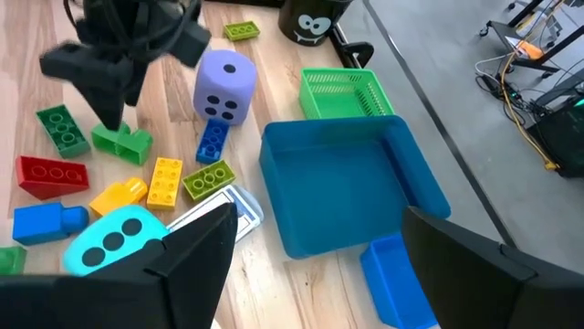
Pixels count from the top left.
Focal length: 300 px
How much jaw opening does the purple die at (225, 84) require?
A: 8 centimeters
B: 5 centimeters
C: 3 centimeters
A: 8 centimeters
Camera-to-purple die at (225, 84) range?
A: 17 centimeters
B: 26 centimeters
C: 11 centimeters
D: 40 centimeters
D: 40 centimeters
What's the depth of the big blue bin at (342, 186) in this frame?
A: 48 centimeters
B: 24 centimeters
A: 48 centimeters
